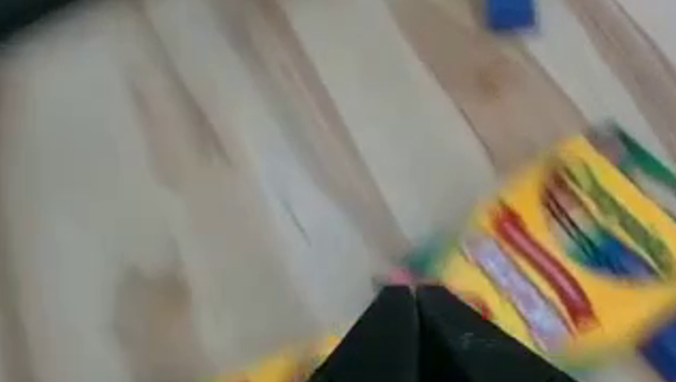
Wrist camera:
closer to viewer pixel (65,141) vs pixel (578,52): pixel (578,52)
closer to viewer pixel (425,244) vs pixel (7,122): pixel (425,244)
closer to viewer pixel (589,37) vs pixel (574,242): pixel (574,242)
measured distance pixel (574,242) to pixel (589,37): 0.101 metres
